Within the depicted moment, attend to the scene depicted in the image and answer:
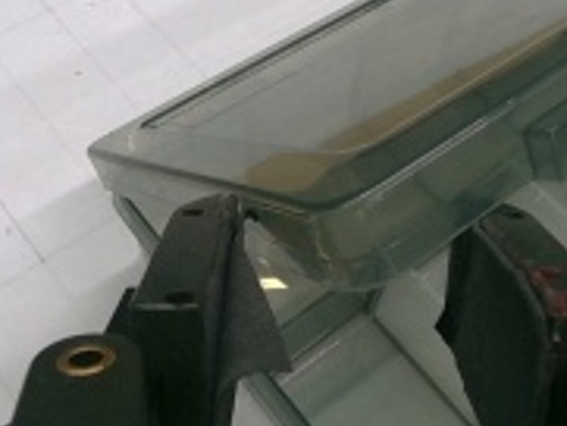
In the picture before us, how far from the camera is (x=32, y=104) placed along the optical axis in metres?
0.260

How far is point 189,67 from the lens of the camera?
0.896ft

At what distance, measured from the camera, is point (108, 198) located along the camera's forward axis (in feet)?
0.787

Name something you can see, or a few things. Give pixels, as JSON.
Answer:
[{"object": "hinged lid", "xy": [490, 79]}]

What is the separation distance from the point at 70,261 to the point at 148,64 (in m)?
0.090

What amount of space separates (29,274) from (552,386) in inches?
7.39

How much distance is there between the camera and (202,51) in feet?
0.910

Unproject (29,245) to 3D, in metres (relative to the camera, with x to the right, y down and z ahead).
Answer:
(-0.086, 0.011, 0.229)

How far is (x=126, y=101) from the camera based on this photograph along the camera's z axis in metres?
0.262

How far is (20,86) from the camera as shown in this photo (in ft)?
0.866

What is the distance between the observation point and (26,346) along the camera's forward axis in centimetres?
21.1

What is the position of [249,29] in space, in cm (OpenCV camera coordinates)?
(-1.5, -7.7, 28.5)

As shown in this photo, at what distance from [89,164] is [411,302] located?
0.126 meters

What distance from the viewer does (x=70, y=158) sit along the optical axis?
24.8 centimetres
